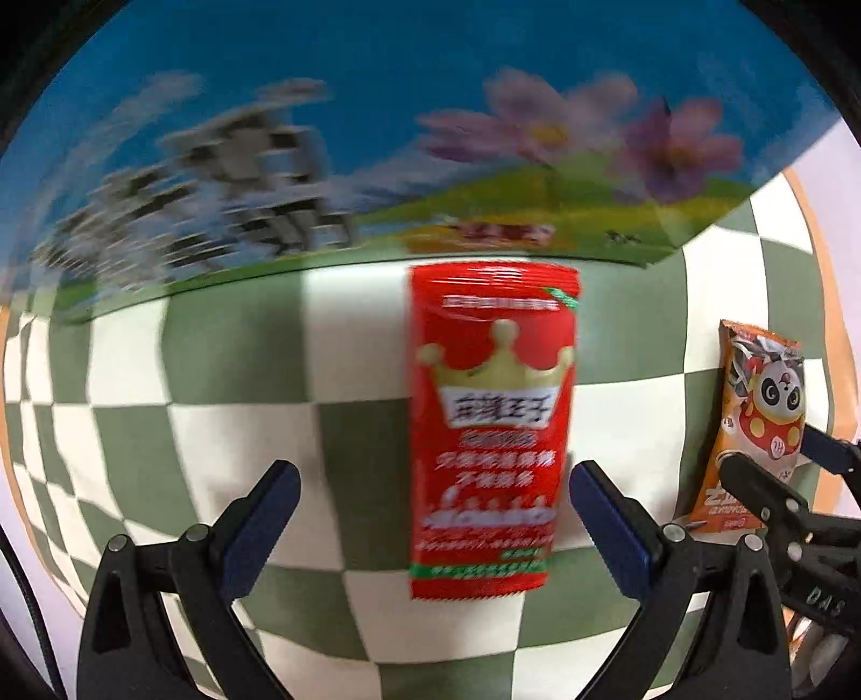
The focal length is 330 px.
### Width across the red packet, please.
Best guess: 5.1 centimeters.

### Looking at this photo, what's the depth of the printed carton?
I'd say 4.4 centimeters.

